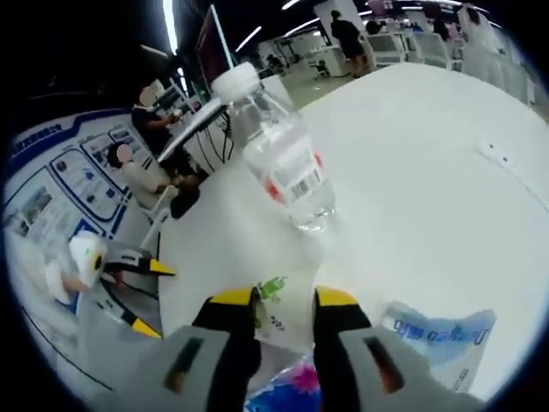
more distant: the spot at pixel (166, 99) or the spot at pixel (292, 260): spot at pixel (166, 99)
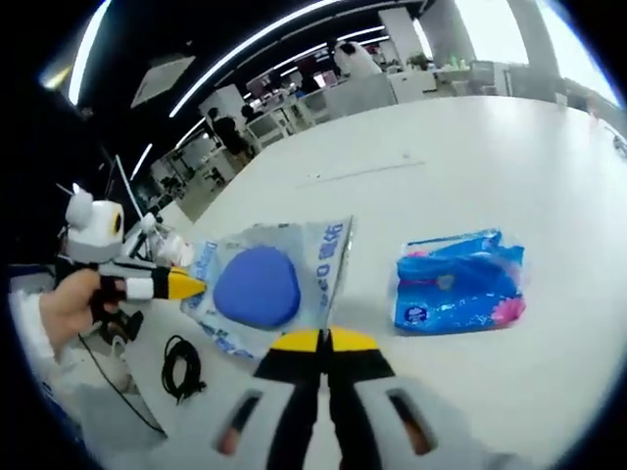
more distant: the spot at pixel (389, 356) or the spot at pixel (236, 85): spot at pixel (236, 85)
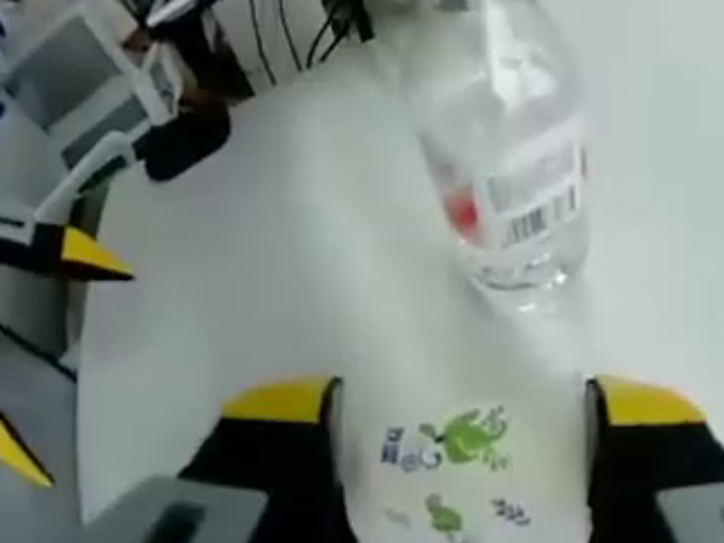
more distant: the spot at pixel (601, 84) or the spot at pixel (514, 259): spot at pixel (601, 84)
